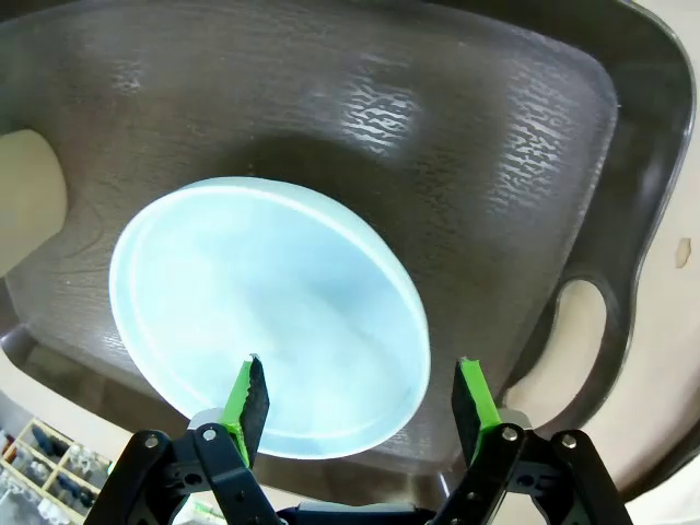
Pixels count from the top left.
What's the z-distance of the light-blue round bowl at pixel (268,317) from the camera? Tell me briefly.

5.4in.

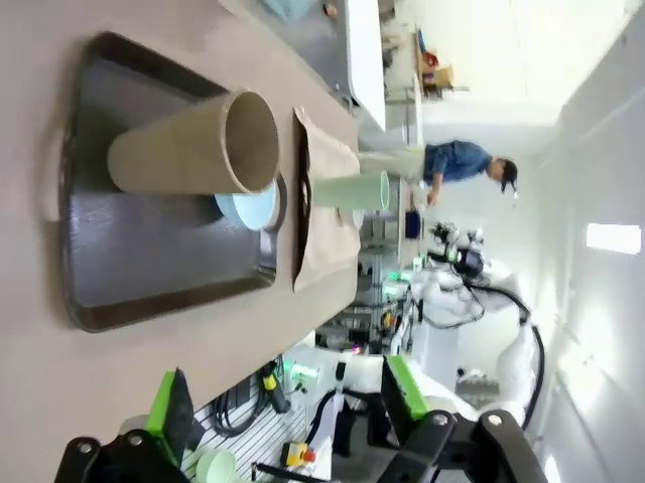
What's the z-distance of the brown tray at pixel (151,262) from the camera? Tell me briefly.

15.2in.

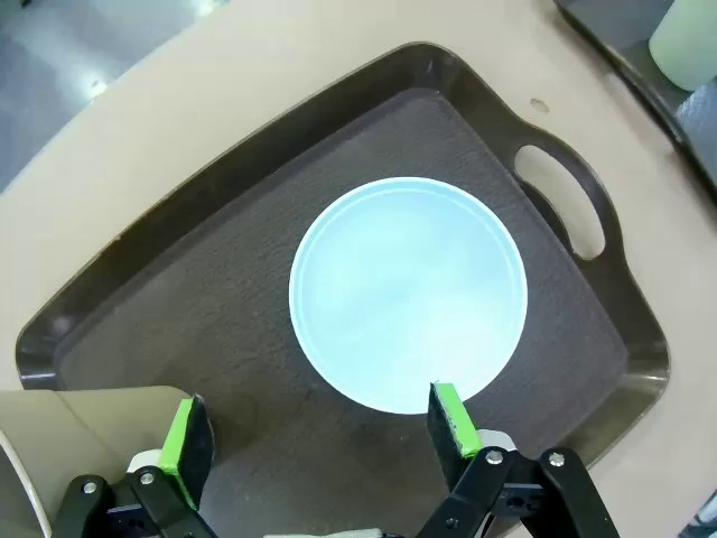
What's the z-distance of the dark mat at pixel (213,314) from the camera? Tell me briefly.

9.6in.

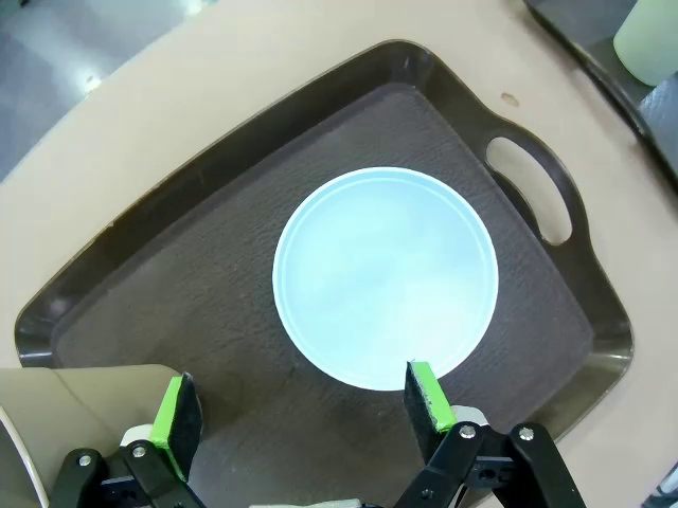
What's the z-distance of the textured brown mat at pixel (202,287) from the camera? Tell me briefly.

9.6in.

